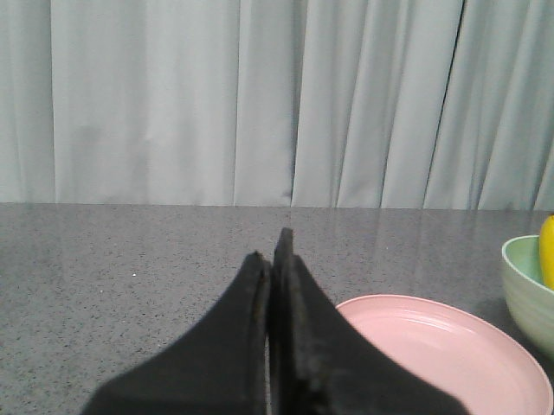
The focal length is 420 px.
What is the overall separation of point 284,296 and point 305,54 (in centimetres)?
70.1

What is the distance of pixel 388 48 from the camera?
79.0 centimetres

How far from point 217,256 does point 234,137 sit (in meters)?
0.261

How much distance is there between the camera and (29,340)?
40.6cm

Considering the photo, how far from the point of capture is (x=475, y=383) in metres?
0.380

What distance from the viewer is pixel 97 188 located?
0.771 metres

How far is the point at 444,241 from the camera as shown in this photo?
28.39 inches

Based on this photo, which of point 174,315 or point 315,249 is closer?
point 174,315

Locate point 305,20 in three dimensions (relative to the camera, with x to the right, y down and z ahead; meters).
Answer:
(0.048, -0.296, 0.751)

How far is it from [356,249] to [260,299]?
0.583 meters

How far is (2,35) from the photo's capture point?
0.672 meters

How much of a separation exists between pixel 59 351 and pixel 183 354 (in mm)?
395

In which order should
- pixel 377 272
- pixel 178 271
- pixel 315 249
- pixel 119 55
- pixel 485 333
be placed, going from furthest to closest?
pixel 119 55 > pixel 315 249 > pixel 377 272 > pixel 178 271 > pixel 485 333

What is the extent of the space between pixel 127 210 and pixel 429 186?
599mm

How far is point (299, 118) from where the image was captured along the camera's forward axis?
2.593ft

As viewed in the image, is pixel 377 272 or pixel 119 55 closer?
pixel 377 272

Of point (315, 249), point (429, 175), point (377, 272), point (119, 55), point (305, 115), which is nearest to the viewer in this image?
point (377, 272)

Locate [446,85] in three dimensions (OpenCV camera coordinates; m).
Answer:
(0.326, -0.200, 0.828)

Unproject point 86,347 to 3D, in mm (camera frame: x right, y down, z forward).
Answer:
(-179, 150, 400)

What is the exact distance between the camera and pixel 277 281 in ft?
0.382

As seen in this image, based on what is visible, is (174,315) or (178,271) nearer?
(174,315)

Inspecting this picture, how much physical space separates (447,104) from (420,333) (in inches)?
21.05

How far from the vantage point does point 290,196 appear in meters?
0.840
